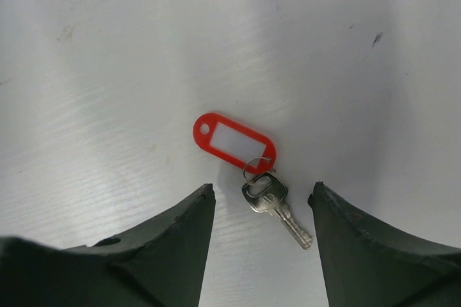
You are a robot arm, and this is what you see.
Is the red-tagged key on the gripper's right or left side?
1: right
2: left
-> 2: left
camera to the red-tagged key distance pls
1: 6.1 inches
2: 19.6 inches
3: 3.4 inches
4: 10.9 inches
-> 1: 6.1 inches
